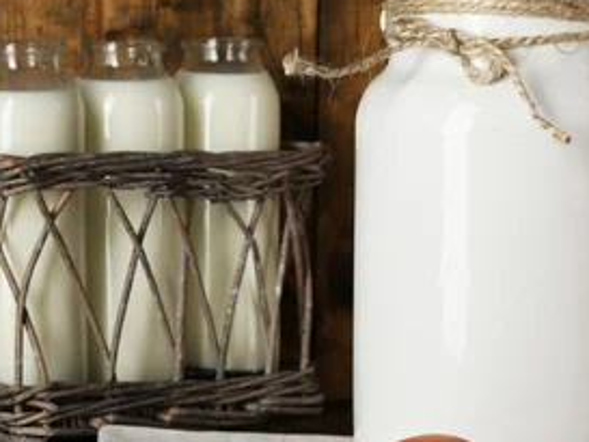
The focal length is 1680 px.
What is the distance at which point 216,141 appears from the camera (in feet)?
4.28

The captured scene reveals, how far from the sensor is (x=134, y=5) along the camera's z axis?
4.60ft

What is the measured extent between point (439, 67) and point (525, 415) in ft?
0.70

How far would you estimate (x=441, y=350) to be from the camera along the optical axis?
102 centimetres

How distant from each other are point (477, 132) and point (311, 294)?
370mm

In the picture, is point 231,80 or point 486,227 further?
point 231,80

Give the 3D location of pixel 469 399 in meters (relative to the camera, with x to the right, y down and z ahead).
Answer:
(0.10, 0.11, 1.02)

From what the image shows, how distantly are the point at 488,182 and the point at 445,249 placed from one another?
0.16 feet

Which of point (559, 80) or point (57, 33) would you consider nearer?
point (559, 80)

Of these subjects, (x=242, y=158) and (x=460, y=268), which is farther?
(x=242, y=158)

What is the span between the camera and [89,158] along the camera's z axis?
1197mm

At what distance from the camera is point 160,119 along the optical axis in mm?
1272

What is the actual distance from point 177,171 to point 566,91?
335 mm

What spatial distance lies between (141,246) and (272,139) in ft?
0.47

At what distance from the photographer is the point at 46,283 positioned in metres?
1.24

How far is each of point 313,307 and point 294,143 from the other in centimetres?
16

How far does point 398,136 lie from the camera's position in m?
1.03

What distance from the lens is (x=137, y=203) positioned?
1.27 metres

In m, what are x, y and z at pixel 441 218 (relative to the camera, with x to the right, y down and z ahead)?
(0.09, 0.00, 1.02)

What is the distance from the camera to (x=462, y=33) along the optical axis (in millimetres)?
1004

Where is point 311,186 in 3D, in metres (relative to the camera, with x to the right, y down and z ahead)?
(0.01, -0.03, 1.29)
